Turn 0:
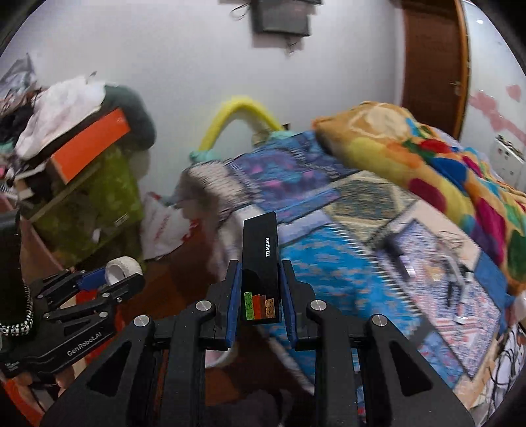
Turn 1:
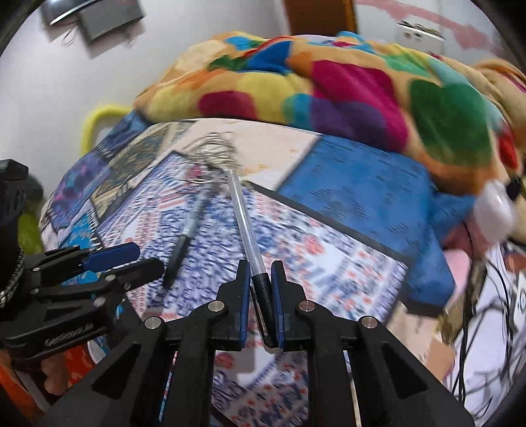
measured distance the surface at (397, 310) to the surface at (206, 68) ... 61 cm
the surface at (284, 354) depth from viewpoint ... 11 cm
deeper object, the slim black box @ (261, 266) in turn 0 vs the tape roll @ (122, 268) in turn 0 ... the tape roll
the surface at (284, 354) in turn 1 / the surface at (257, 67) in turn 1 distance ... 47 cm
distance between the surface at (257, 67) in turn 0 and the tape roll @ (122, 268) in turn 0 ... 127 cm
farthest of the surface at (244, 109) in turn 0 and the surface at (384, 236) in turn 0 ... the surface at (244, 109) in turn 0
